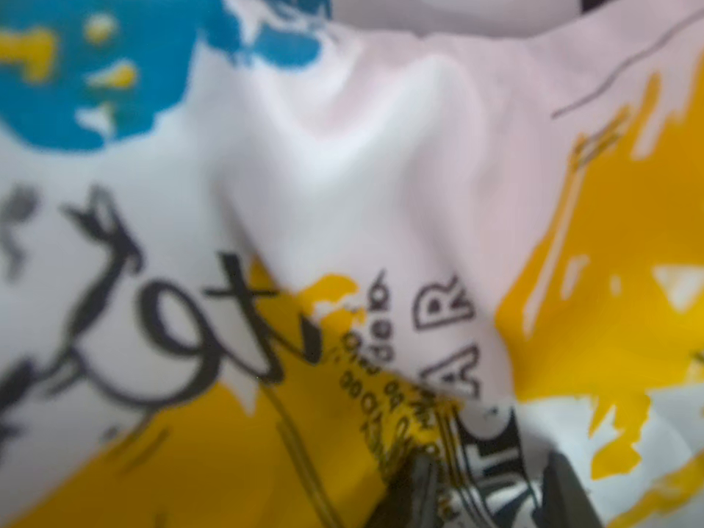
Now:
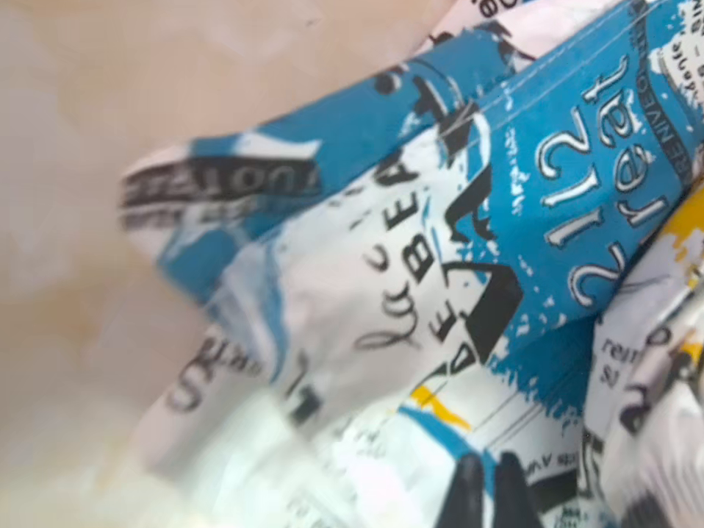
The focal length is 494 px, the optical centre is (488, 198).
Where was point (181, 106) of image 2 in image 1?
out of view
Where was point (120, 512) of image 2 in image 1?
out of view
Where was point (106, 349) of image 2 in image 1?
out of view
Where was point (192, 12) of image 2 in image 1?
out of view
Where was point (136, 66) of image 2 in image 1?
out of view
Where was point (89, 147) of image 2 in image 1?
out of view
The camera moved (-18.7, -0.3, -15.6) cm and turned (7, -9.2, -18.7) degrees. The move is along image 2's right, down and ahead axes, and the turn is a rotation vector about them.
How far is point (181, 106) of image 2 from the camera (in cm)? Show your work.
Same point in image 1: out of view, so can't triangulate
Depth by eye ≈ 10.5 cm
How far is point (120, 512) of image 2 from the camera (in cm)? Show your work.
Same point in image 1: out of view, so can't triangulate
Depth by eye ≈ 10.4 cm
